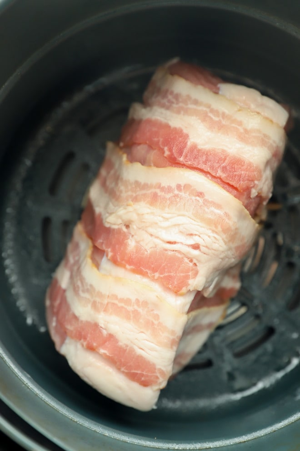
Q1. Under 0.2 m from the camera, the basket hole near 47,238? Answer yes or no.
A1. No

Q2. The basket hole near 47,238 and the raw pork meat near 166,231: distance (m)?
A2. 0.106 m

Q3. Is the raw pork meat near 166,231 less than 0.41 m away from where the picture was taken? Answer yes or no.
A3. Yes

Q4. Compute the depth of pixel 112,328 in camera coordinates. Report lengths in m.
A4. 0.316 m

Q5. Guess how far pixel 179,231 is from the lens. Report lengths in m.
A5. 0.312 m

